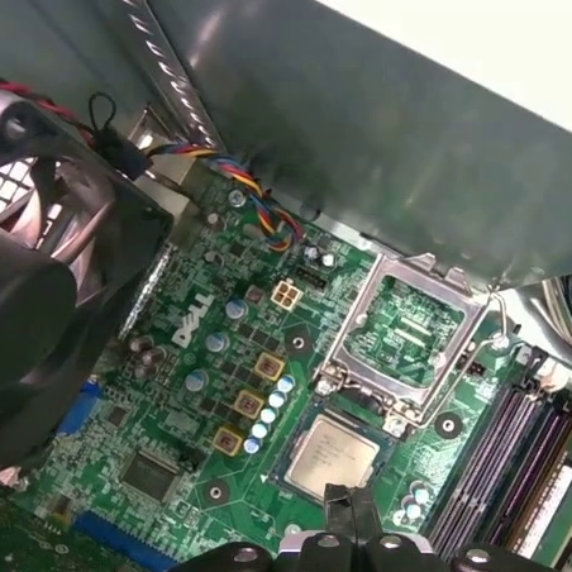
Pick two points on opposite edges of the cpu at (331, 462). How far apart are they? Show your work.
Real size ≈ 3.6 cm
Endpoints: (314, 498), (351, 423)
Apparent size = √((351 − 314)² + (498 − 423)²) = 84 px
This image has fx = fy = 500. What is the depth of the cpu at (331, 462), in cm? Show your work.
Depth = focal length × real size ÷ apparent size = 500 × 3.6 ÷ 84 = 21.4 cm
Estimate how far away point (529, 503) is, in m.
0.210
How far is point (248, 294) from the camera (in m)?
0.218
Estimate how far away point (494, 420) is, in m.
0.217
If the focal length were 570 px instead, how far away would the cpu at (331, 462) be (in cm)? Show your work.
Depth = focal length × real size ÷ apparent size = 570 × 3.6 ÷ 84 = 24.4 cm
